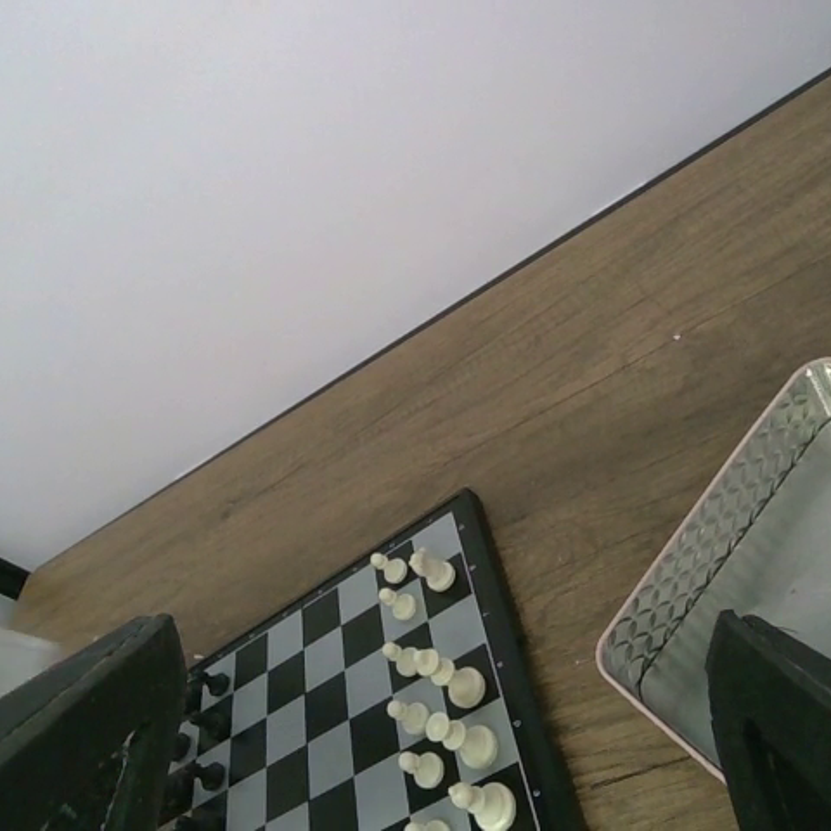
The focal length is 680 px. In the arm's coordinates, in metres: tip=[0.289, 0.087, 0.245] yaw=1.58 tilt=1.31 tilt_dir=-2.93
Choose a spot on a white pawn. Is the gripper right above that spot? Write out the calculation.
White pawn: pixel (492, 804)
Spot straight below the gripper: below the image
Error right in the image ≈ -0.122 m
Error up in the image ≈ 0.049 m
Image right, in the arm's axes = (cos(yaw), sin(yaw)) = (cos(1.58), sin(1.58)) = (-0.009, 1.000)
Image up, in the arm's axes = (-sin(yaw), cos(yaw)) = (-1.000, -0.009)
Move = error right · image right + error up · image up = -0.122 · (-0.009, 1.000) + 0.049 · (-1.000, -0.009) = (-0.048, -0.122) m
Target = tip + move = (0.289, 0.087) + (-0.048, -0.122) = (0.241, -0.035) m
Distance to move = √((-0.048)² + (-0.122)²) = 0.131 m
Lined up (within 0.02 m)? 0.131 ≥ 0.02, so no
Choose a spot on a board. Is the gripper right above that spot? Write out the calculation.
Board: pixel (300, 731)
Spot straight below the gripper: below the image
Error right in the image ≈ -0.256 m
Error up in the image ≈ 0.110 m
Image right, in the arm's axes = (cos(yaw), sin(yaw)) = (cos(1.58), sin(1.58)) = (-0.009, 1.000)
Image up, in the arm's axes = (-sin(yaw), cos(yaw)) = (-1.000, -0.009)
Move = error right · image right + error up · image up = -0.256 · (-0.009, 1.000) + 0.110 · (-1.000, -0.009) = (-0.108, -0.257) m
Target = tip + move = (0.289, 0.087) + (-0.108, -0.257) = (0.181, -0.170) m
Distance to move = √((-0.108)² + (-0.257)²) = 0.279 m
Lined up (within 0.02 m)? 0.279 ≥ 0.02, so no
